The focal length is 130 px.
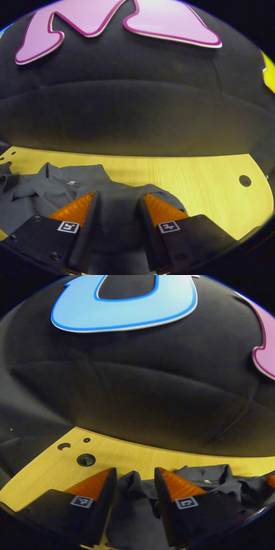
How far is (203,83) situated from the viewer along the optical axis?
7.00 inches

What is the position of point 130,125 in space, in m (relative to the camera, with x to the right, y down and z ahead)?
(-0.014, -0.028, 0.258)

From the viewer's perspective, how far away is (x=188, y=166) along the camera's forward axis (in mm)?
324

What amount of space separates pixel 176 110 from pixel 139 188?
19.8 centimetres

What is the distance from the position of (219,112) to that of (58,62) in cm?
33.1

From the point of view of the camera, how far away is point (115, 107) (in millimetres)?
220

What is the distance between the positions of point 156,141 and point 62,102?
0.770 feet

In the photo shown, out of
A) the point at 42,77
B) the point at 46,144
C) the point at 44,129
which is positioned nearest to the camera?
the point at 42,77

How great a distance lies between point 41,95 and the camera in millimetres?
180

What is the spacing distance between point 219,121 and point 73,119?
33.7 cm

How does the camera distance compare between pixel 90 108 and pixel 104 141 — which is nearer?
pixel 90 108

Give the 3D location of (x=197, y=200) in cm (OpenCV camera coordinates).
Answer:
(14.1, 15.7, 21.7)

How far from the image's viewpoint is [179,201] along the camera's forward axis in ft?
0.695

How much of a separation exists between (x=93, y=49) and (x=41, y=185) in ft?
1.169

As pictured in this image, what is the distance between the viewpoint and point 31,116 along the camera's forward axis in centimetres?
22.3

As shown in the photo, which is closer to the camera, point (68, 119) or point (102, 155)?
point (68, 119)

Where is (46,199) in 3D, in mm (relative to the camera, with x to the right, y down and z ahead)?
(-204, 164, 188)

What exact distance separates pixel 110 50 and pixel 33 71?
154mm

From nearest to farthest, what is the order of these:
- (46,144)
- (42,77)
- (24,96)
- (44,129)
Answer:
1. (42,77)
2. (24,96)
3. (44,129)
4. (46,144)

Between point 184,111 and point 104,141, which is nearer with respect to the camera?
point 184,111

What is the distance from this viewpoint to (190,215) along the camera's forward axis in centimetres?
18.7

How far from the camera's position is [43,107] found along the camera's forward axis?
0.205 meters

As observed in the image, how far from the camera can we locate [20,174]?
0.250 m
